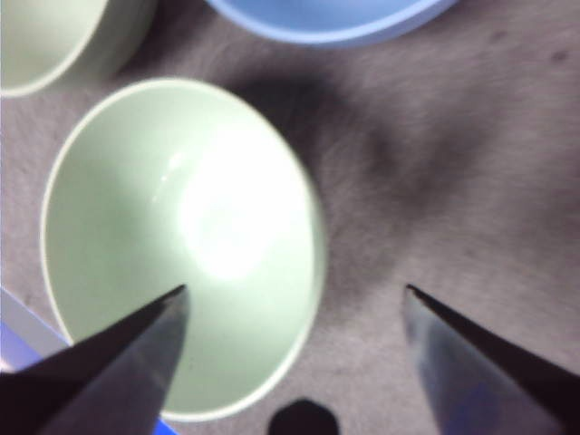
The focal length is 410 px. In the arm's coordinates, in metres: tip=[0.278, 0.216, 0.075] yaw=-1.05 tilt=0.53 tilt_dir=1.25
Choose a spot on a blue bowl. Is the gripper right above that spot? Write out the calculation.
Blue bowl: pixel (353, 15)
Where the gripper would land: (312, 287)
Offset right in the picture: about 0.005 m
Offset up in the picture: about 0.117 m
Picture right, in the arm's axes = (cos(yaw), sin(yaw)) = (cos(-1.05), sin(-1.05)) = (0.498, -0.867)
Picture up, in the arm's axes = (-sin(yaw), cos(yaw)) = (0.867, 0.498)
Move = offset right * picture right + offset up * picture up = 0.005 * (0.498, -0.867) + 0.117 * (0.867, 0.498) = (0.104, 0.054) m
Goal = tip + move = (0.278, 0.216) + (0.104, 0.054) = (0.382, 0.270) m
Length of the move = sqrt(0.104^2 + 0.054^2) = 0.117 m
Lined up (within 0.02 m)? 0.117 >= 0.02, so no
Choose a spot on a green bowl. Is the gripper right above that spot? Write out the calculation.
Green bowl: pixel (176, 188)
Where the gripper would land: (312, 287)
Offset right in the picture: about -0.093 m
Offset up in the picture: about 0.042 m
Picture right, in the arm's axes = (cos(yaw), sin(yaw)) = (cos(-1.05), sin(-1.05)) = (0.498, -0.867)
Picture up, in the arm's axes = (-sin(yaw), cos(yaw)) = (0.867, 0.498)
Move = offset right * picture right + offset up * picture up = -0.093 * (0.498, -0.867) + 0.042 * (0.867, 0.498) = (-0.010, 0.102) m
Goal = tip + move = (0.278, 0.216) + (-0.010, 0.102) = (0.268, 0.318) m
Length of the move = sqrt((-0.010)^2 + 0.102^2) = 0.102 m
Lined up (within 0.02 m)? 0.102 >= 0.02, so no
